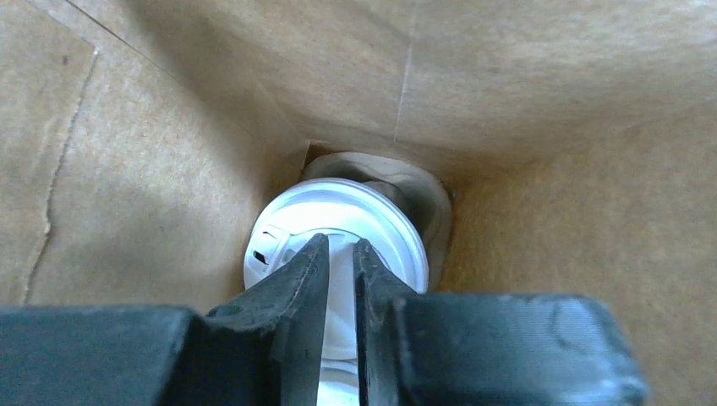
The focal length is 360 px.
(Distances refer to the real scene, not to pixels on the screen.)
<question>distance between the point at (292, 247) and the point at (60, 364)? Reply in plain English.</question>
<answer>Approximately 0.153 m.</answer>
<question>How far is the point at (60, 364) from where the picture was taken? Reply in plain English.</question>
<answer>Estimated at 0.031 m.</answer>
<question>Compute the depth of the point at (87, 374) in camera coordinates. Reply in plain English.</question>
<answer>Approximately 0.030 m.</answer>
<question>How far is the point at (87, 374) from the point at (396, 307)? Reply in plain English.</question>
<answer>The distance is about 0.027 m.</answer>
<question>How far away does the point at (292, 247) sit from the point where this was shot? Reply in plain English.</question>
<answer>That's 0.184 m.</answer>
